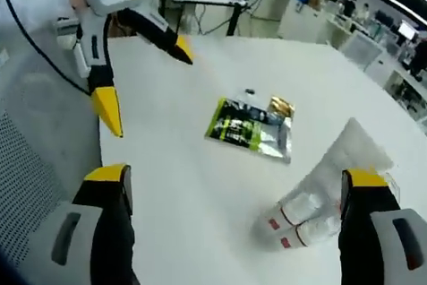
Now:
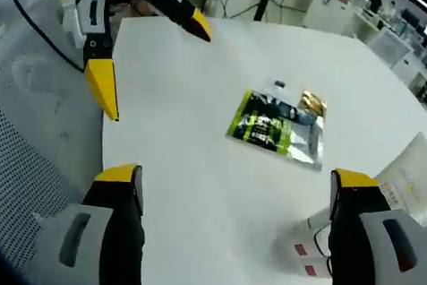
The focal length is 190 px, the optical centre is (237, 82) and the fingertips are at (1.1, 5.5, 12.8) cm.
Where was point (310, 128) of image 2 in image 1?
[278, 128]
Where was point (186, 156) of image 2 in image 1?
[172, 156]
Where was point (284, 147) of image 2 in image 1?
[255, 144]
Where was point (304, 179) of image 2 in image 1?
[275, 171]
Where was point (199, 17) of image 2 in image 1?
[181, 43]
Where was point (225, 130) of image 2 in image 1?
[203, 132]
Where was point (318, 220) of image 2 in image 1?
[285, 199]
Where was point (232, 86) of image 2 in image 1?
[208, 96]
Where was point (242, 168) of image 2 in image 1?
[220, 163]
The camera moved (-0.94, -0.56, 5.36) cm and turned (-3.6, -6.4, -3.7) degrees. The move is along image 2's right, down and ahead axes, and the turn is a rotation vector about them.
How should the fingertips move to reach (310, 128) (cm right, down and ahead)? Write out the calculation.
Same point in image 1: (278, 128)
Lens distortion: too large to triangulate
Estimated depth ~ 31.6 cm
Right of the camera ~ 12.9 cm
Down from the camera ~ 8.2 cm
From the fingertips = (right, down, depth) - fingertips = (12.9, 8.2, 31.6) - (1.1, 5.5, 12.8) = (11.8, 2.7, 18.8) cm
Would the fingertips close on that exact spot? no
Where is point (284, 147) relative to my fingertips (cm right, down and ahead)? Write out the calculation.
Same point in image 1: (255, 144)
Lens distortion: too large to triangulate
Estimated depth ~ 27.1 cm
Right of the camera ~ 7.0 cm
Down from the camera ~ 9.8 cm
From the fingertips = (right, down, depth) - fingertips = (7.0, 9.8, 27.1) - (1.1, 5.5, 12.8) = (5.9, 4.3, 14.3) cm
Would the fingertips close on that exact spot? no
